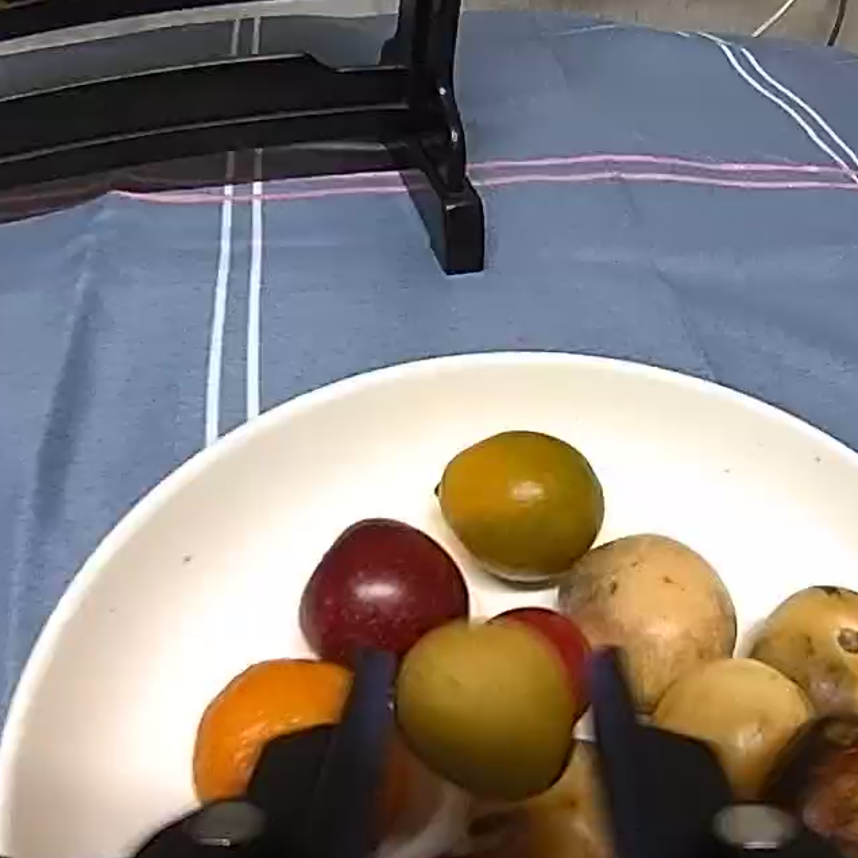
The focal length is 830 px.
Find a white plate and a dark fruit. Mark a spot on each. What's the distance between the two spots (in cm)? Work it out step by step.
White plate: at (188, 590), depth ≈ 19.4 cm
Dark fruit: at (383, 583), depth ≈ 17.7 cm
Difference across the image ≈ 5.2 cm
Depth difference = 19.4 − 17.7 = 1.7 cm
Distance = √(difference across the image² + depth difference²) = √(5.2² + 1.7²) = 5.5 cm
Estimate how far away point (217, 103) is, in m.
0.32
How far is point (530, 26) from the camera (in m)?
0.48
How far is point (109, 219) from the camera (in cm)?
31.9
